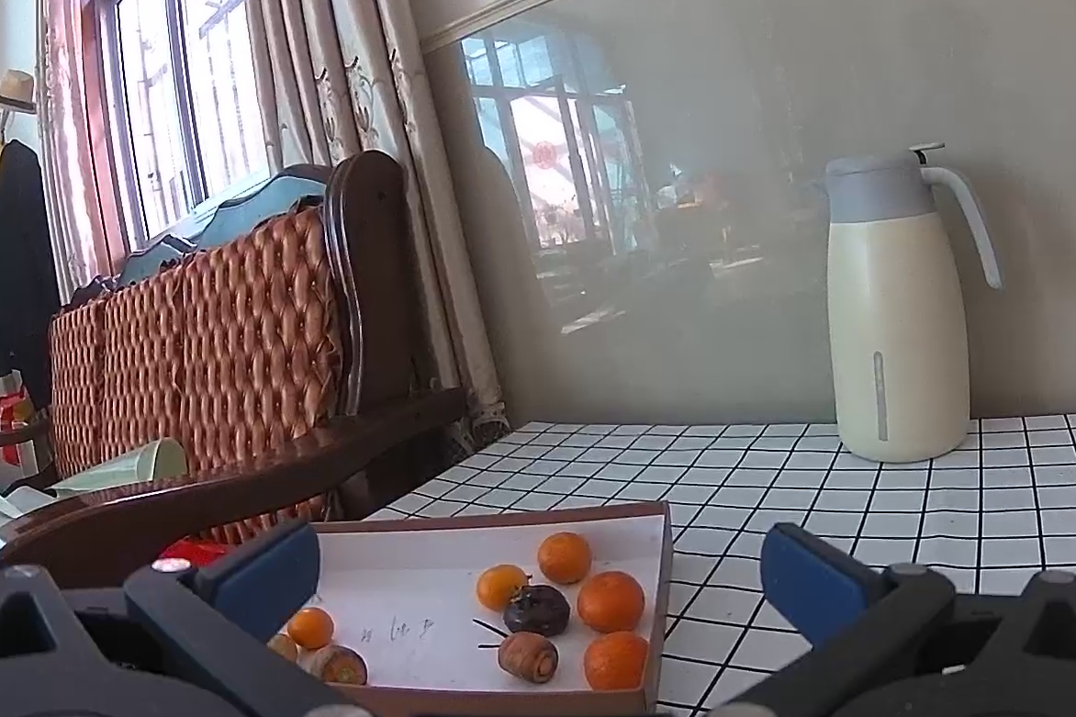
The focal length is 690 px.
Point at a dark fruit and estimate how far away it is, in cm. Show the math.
Position in the image: (541, 610)
Opposite edges: (507, 606), (569, 613)
Apparent span = √((569 − 507)² + (613 − 606)²) = 62 px
True span ≈ 4.0 cm
Distance from the camera = focal length × true span / apparent span = 690 × 4.0 / 62 = 44.5 cm
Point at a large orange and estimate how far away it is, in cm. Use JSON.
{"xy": [617, 655], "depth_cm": 33.9}
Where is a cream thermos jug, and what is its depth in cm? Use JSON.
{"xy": [898, 324], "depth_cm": 52.1}
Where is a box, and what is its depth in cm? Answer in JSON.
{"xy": [398, 585], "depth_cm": 52.2}
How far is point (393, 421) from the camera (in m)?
0.804
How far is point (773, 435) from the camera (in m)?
0.684
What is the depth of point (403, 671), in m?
0.405
